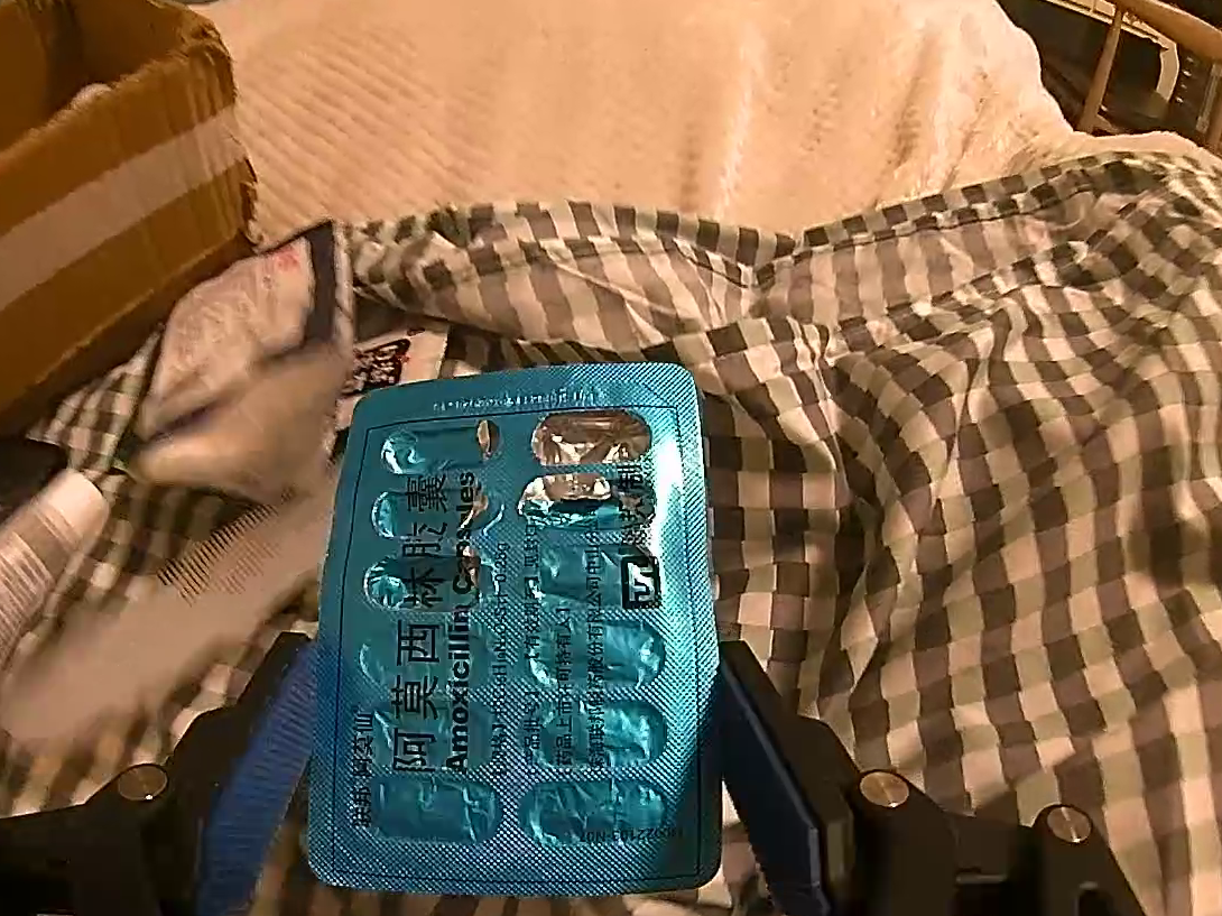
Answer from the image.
would the blue blister pack be more than 100 mm across -> No
How far is the blue blister pack from where the picture was taken? Measure in millimeters. No need to be exact. -> 112
